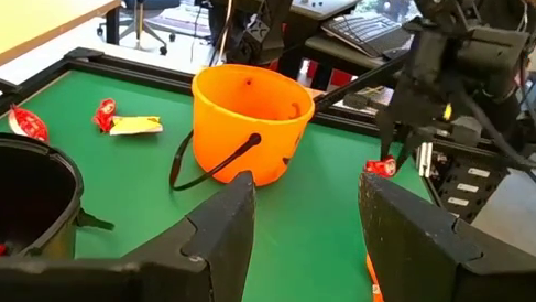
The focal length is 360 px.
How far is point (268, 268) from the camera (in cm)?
42.2
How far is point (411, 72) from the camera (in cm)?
47.2
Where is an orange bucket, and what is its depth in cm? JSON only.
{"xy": [252, 101], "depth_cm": 62.1}
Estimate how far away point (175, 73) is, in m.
0.777
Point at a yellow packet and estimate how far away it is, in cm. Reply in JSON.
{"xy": [130, 125], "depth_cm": 57.8}
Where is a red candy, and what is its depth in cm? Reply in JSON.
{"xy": [386, 166], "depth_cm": 51.6}
